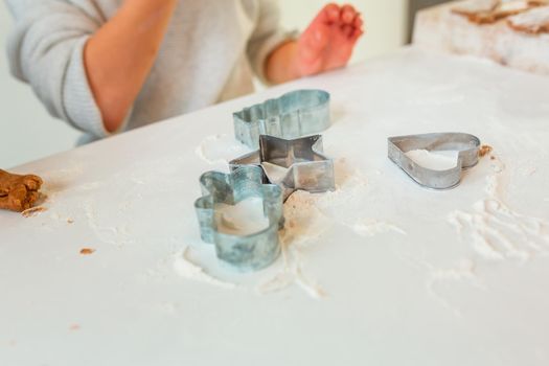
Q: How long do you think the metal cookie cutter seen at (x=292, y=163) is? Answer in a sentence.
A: The span of the metal cookie cutter seen at (x=292, y=163) along its longest direction is 6.2cm.
